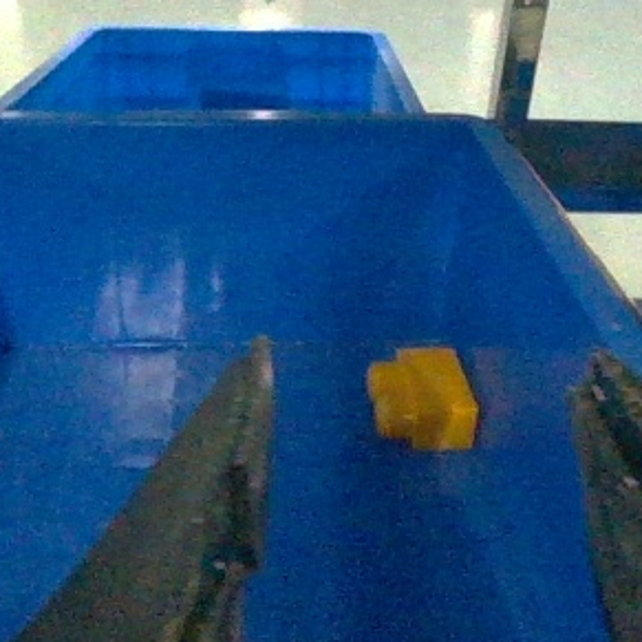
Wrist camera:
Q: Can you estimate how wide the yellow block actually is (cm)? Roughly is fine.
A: Roughly 7 centimeters.
